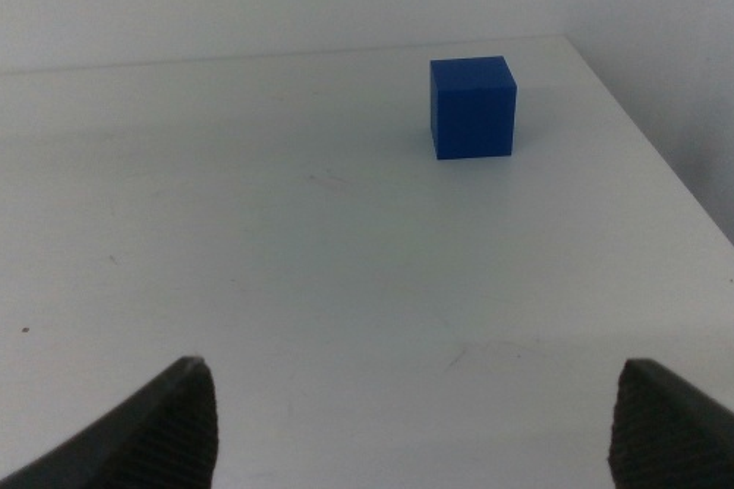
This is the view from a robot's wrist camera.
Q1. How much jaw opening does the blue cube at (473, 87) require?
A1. To grasp the blue cube at (473, 87), the gripper must open about 5.4 centimeters.

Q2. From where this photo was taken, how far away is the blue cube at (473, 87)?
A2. The blue cube at (473, 87) is at a depth of 42.2 centimeters.

